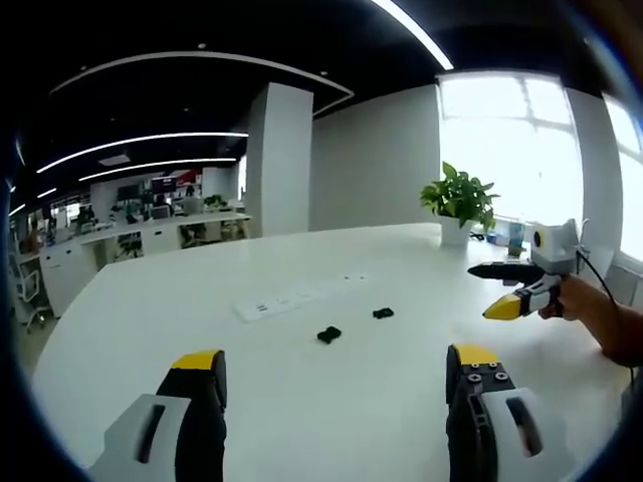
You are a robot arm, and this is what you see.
Which sits in front relative to the camera, the point at x=467, y=102 or the point at x=456, y=215?
Answer: point at x=456, y=215
At what distance from the camera does the point at x=221, y=253 appear? Answer in feet. Number only.
Answer: 2.1
Say how far the point at x=372, y=115 is from the point at x=467, y=102. Answer in feet. Number only.
Answer: 4.3
From the point at x=221, y=253, how far is the point at x=408, y=217? Answer in feet. Number only.
Answer: 7.2
Quick one: depth of the point at x=338, y=91? Answer in feet. Number only.
Answer: 7.8
Could you tell me how far apart the point at x=456, y=215 and the point at x=338, y=91 really are? Answer in feet. Number only.
Answer: 9.0
The point at x=408, y=217: more than 3 ft from the lens or not?
Answer: Yes
